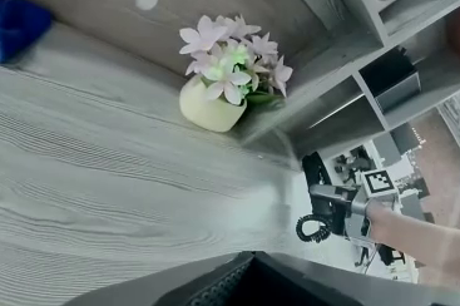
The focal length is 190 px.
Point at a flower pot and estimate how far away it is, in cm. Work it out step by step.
Position in the image: (216, 116)
Edges: (180, 91), (235, 121)
Apparent span = sqrt((235 - 180)^2 + (121 - 91)^2) = 63 px
True span: about 12.0 cm
Depth = focal length * true span / apparent span = 190 * 12.0 / 63 = 36.2 cm
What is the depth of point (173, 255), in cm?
23.1
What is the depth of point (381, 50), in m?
0.23
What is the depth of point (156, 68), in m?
0.34
